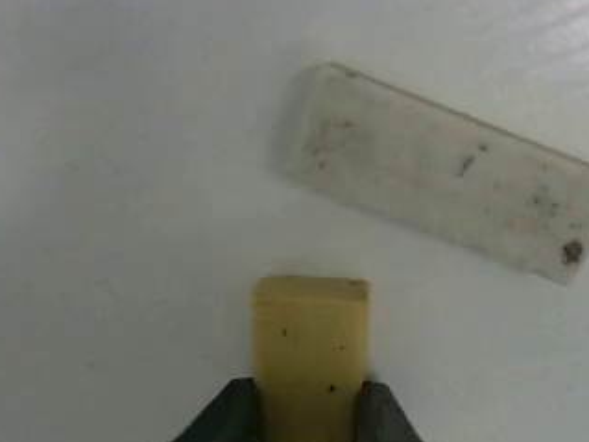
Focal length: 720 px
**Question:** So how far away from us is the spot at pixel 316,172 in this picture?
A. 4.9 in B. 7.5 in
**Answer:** A

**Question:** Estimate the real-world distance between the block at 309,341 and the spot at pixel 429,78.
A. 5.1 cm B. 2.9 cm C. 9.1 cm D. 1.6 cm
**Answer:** A

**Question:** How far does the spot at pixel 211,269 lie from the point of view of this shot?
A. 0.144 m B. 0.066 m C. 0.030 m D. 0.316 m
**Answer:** A

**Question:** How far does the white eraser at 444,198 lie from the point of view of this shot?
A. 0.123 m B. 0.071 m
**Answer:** A

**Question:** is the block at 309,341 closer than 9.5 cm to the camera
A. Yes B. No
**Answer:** B

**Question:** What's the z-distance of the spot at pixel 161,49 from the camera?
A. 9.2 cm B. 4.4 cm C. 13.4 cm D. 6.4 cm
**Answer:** C

